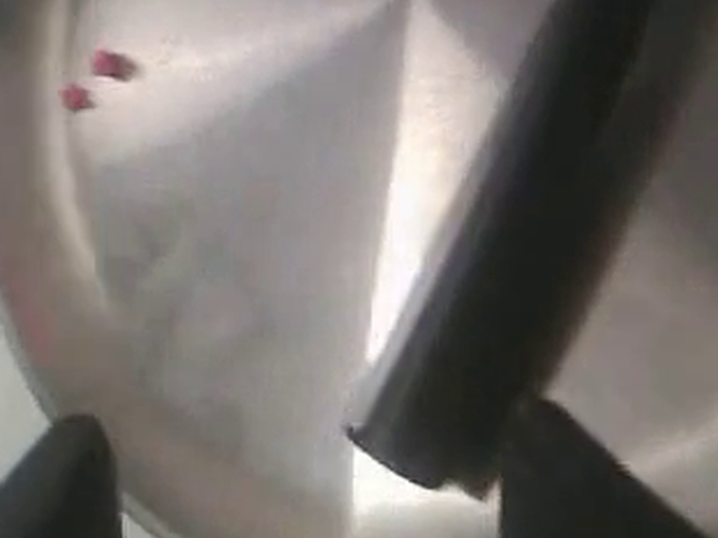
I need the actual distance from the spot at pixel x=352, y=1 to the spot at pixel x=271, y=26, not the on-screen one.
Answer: 0.8 inches
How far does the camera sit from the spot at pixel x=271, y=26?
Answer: 10.2 inches
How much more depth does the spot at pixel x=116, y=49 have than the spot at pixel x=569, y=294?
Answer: 2.6 inches
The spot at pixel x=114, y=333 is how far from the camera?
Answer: 10.2 inches
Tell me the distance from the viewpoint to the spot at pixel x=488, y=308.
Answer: 8.6 inches
